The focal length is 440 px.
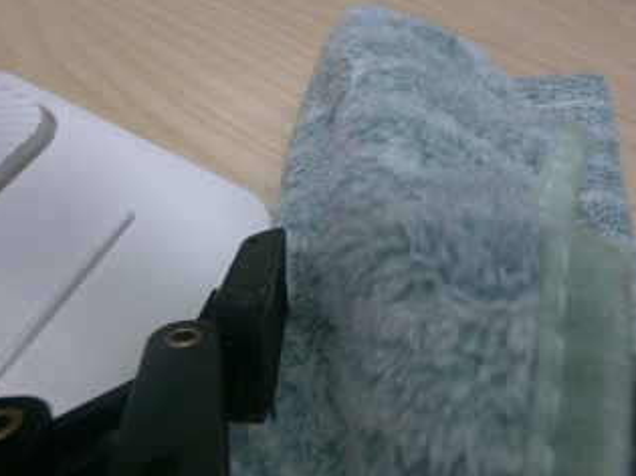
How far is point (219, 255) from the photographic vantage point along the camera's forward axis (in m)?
0.14

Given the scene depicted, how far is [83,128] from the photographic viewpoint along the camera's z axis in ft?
0.52

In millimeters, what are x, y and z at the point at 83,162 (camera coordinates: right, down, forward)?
(-81, -26, 151)

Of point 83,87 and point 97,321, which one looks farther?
point 83,87

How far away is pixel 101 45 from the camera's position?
0.588 ft

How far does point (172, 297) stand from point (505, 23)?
176 mm

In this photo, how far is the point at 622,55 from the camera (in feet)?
0.58

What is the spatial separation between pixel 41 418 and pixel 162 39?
168 millimetres

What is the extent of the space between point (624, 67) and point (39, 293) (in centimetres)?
22.8

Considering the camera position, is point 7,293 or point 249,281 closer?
point 249,281

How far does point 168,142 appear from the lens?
0.16 meters

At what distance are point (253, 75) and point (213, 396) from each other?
0.14 metres

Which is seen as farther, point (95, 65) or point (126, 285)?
point (95, 65)

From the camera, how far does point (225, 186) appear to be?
146 millimetres

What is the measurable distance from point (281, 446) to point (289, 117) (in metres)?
0.12

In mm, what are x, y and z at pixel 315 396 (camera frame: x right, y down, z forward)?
(0, 30, 84)

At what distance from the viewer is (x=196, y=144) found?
0.510 feet

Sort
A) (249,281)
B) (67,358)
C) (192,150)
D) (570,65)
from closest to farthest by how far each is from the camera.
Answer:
(249,281)
(67,358)
(192,150)
(570,65)

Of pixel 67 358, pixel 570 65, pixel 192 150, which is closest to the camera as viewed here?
pixel 67 358

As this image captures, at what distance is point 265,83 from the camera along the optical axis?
169mm

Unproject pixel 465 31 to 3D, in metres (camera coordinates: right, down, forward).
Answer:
(0.062, -0.088, 0.184)

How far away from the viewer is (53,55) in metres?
0.18

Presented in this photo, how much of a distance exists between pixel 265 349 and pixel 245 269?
0.048 ft
